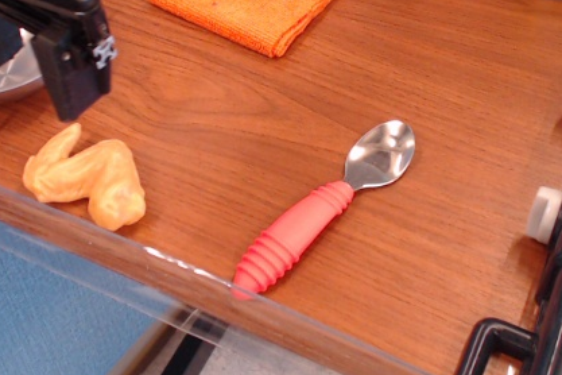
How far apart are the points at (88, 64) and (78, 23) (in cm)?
3.1
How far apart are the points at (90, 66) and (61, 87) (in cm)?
2.1
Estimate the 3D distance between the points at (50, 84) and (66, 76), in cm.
1.5
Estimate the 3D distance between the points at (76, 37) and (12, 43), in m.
0.08
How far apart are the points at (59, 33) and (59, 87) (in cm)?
2.6
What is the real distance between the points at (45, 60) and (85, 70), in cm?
2.5
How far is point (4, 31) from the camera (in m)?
0.37
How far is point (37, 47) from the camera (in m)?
0.31
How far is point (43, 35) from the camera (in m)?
0.31
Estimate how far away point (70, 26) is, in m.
0.31
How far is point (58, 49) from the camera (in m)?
0.31
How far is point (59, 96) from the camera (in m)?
0.33
